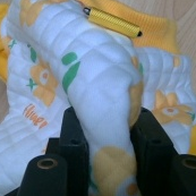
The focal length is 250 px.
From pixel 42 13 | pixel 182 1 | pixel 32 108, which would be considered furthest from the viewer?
pixel 182 1

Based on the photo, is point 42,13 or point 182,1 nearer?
point 42,13

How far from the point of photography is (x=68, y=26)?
98mm

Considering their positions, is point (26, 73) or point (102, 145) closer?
point (102, 145)

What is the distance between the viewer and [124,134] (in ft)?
0.271

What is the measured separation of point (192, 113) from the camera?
0.488 feet

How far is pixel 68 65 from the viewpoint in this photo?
93 millimetres

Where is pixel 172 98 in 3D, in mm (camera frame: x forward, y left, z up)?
(159, -47, 0)

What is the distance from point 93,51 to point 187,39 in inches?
6.83

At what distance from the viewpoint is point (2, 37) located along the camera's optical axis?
165 millimetres

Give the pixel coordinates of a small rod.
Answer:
(112, 22)

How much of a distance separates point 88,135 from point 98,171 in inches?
0.49

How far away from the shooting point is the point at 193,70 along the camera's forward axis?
233mm

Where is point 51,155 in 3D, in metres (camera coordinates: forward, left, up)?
(0.074, 0.014, -0.018)

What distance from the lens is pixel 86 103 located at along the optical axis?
0.281ft

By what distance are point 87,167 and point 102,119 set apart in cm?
1.7

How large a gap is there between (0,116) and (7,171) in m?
0.126

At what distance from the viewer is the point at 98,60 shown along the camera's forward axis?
3.55 inches
